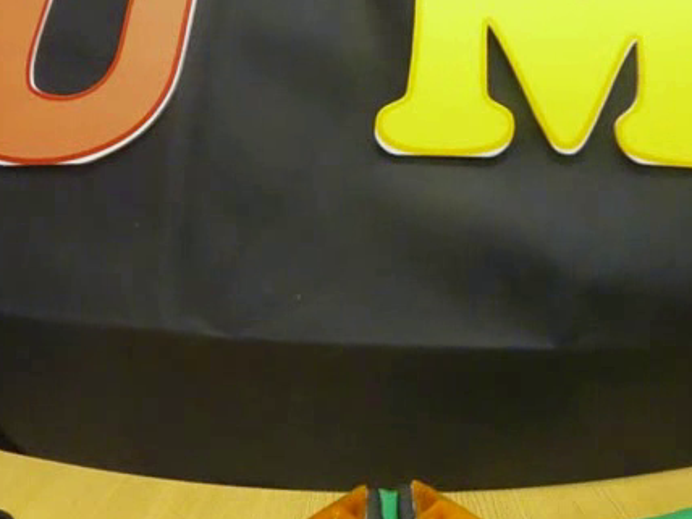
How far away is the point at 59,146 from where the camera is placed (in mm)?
420

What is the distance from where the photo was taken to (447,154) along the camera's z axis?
1.278ft

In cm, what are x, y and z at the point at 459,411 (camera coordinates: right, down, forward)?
(9.3, 14.5, 41.0)

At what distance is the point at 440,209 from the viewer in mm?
394

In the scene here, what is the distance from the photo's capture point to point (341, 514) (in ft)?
0.37

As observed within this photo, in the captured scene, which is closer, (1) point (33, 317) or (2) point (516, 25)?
(2) point (516, 25)

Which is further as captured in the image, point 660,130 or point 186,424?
point 186,424

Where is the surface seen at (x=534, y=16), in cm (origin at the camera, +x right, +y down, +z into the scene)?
(15.0, -23.2, 36.8)

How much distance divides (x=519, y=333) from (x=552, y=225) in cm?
10.2

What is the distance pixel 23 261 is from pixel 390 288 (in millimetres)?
345

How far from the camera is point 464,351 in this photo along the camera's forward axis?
399 millimetres

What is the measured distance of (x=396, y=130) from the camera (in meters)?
0.39

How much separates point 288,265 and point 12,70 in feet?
1.25

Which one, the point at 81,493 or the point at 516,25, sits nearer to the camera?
the point at 516,25

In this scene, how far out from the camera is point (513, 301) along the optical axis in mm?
390

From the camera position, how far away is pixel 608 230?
14.78 inches

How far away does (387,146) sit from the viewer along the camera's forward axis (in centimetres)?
39.5

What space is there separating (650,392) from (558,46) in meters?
0.35

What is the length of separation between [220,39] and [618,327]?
1.438 ft

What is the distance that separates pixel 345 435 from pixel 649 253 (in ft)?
1.02

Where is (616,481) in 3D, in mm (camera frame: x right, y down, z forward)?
(263, 254, 422)
